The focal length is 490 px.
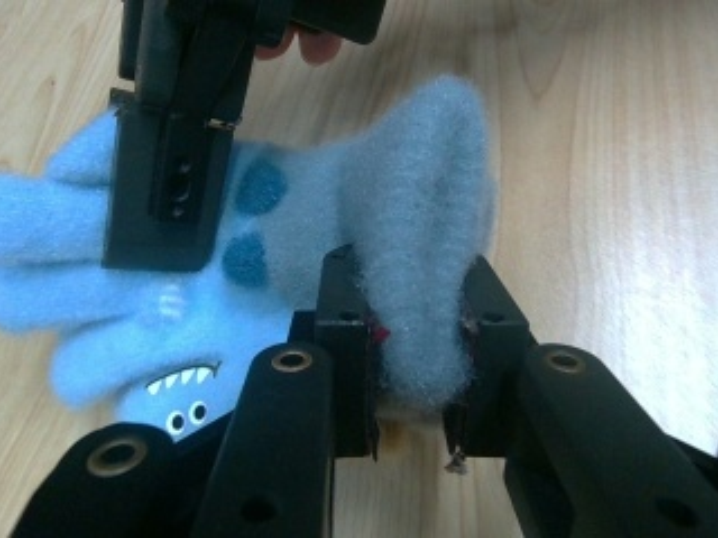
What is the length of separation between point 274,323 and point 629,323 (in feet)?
0.300

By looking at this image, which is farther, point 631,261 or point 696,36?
point 696,36

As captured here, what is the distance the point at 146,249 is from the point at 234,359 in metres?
0.036

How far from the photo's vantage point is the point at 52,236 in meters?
0.112

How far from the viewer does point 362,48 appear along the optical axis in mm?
195

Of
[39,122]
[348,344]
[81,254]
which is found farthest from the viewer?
[39,122]

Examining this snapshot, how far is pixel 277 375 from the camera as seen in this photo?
2.61 inches

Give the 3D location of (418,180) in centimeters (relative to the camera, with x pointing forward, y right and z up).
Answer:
(8.8, 1.1, 1.6)

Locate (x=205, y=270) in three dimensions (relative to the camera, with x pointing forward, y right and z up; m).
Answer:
(0.109, -0.035, 0.000)

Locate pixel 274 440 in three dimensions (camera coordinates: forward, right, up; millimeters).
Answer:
(55, -10, -19)

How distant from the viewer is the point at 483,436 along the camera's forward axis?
0.079 metres

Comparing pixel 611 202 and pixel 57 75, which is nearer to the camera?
pixel 611 202

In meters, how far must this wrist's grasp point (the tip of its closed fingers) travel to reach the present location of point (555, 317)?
0.049

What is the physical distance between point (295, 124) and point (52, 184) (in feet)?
0.306

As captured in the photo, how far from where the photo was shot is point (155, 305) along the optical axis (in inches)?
4.50

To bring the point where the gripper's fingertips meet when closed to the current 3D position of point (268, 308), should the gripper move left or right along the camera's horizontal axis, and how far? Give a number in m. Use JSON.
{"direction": "left", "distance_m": 0.028}

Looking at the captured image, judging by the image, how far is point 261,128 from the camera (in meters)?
0.187

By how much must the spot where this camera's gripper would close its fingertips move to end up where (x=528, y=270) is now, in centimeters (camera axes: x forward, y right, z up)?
(2.6, 4.0, 0.7)

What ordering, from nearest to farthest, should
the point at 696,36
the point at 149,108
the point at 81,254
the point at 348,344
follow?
the point at 348,344
the point at 149,108
the point at 81,254
the point at 696,36

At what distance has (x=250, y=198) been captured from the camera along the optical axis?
0.108 meters

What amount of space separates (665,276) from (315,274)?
96mm

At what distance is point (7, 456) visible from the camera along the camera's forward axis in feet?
0.490

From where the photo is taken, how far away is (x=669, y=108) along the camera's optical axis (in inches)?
6.00

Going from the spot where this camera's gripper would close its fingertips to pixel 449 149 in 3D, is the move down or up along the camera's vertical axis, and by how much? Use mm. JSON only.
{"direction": "up", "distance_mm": 30}

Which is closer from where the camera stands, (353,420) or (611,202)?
(353,420)

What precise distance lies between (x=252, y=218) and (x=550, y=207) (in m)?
0.090
